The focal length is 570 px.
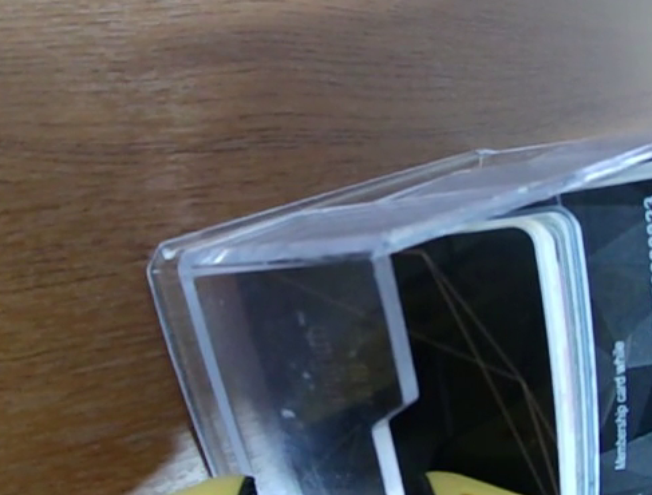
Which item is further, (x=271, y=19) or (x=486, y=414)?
(x=271, y=19)

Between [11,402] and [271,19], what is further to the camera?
[271,19]

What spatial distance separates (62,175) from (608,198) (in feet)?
0.29

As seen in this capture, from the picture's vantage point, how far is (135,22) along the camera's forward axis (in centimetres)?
9.5

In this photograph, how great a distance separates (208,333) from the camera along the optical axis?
98mm

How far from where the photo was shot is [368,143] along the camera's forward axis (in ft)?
0.41

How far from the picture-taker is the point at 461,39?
0.465 feet

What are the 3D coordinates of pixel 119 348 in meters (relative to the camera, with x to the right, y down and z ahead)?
(-0.037, 0.019, 0.096)

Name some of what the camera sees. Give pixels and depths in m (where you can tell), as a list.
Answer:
- credit cards (624, 352): 0.081 m
- clear card rack (275, 352)

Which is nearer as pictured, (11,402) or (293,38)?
(11,402)

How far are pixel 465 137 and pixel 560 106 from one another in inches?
1.97

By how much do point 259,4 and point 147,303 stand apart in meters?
0.06

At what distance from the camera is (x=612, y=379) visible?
0.08m

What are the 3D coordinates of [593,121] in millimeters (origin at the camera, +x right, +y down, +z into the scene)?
(95, -44, 181)

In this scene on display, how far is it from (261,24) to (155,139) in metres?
0.03

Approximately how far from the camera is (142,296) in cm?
9.8

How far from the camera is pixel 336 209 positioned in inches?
4.53

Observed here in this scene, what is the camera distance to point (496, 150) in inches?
5.91
